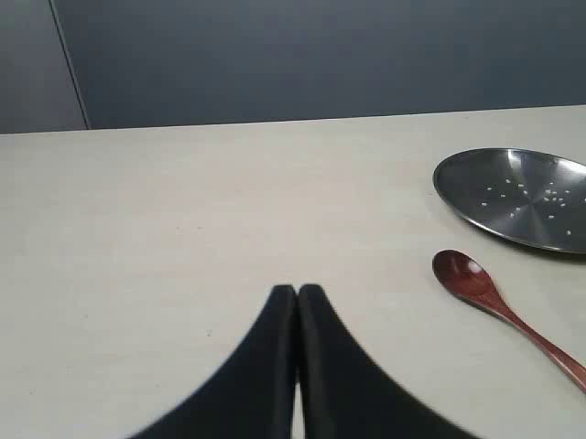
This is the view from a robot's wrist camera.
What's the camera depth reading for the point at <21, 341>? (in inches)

Depth: 13.2 inches.

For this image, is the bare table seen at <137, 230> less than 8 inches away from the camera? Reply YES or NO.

NO

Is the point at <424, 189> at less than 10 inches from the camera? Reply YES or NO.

NO

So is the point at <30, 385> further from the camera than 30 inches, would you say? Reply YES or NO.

NO

